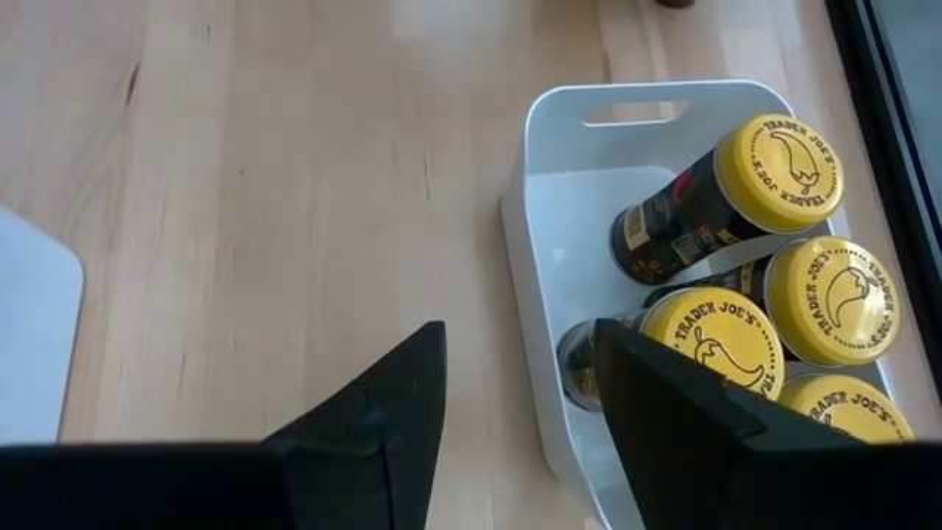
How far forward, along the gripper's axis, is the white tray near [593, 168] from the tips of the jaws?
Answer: 0.198m ahead.
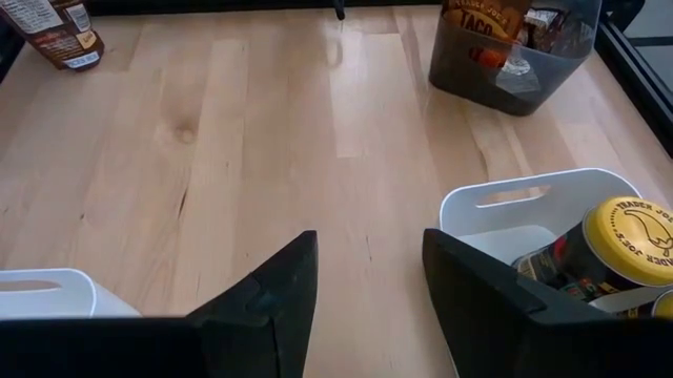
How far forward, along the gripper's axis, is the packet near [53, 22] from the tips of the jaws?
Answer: 0.305m ahead.
